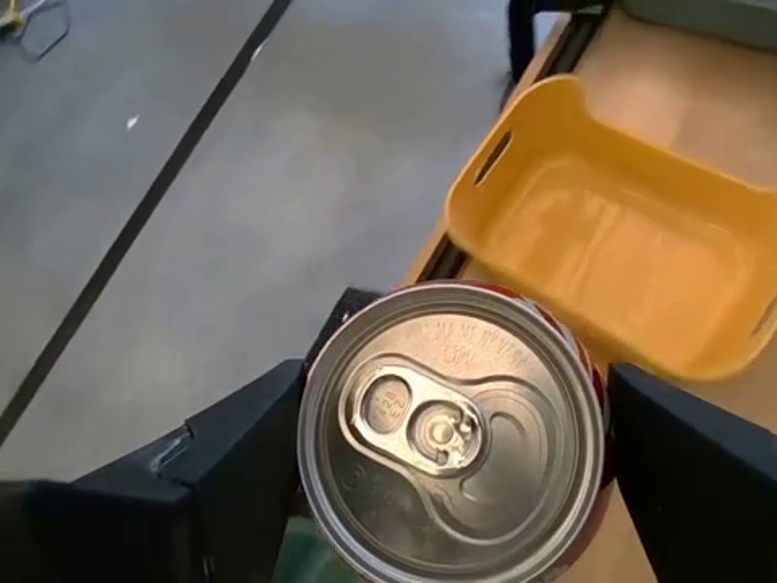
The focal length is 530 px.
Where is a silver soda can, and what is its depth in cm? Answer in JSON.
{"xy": [454, 426], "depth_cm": 8.8}
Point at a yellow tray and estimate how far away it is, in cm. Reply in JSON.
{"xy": [666, 253], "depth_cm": 37.9}
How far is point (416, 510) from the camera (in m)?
0.085
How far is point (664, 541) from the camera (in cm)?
7.9
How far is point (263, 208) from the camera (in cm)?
154.4
